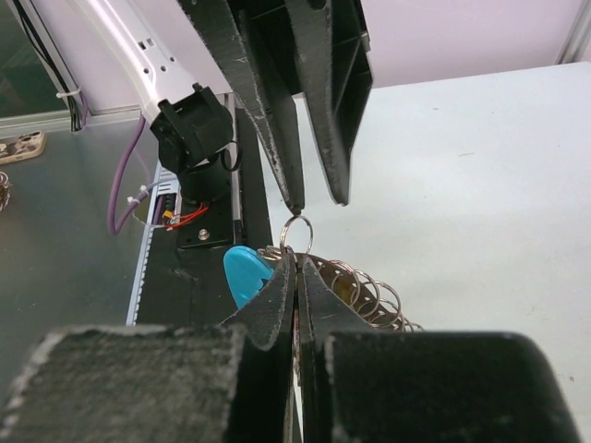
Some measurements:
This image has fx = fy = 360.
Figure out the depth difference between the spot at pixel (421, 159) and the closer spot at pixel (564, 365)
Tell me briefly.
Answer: 8.6 in farther.
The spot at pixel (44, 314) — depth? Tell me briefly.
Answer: Somewhere near 15.4 in.
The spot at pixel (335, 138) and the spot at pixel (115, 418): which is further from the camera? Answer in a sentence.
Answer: The spot at pixel (335, 138) is the farther one.
